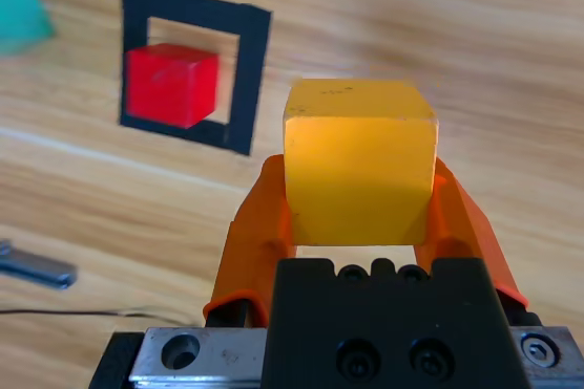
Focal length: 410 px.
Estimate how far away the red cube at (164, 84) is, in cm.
24.8
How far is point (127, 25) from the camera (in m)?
0.276
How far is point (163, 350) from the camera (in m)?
0.077
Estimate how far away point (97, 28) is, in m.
0.280
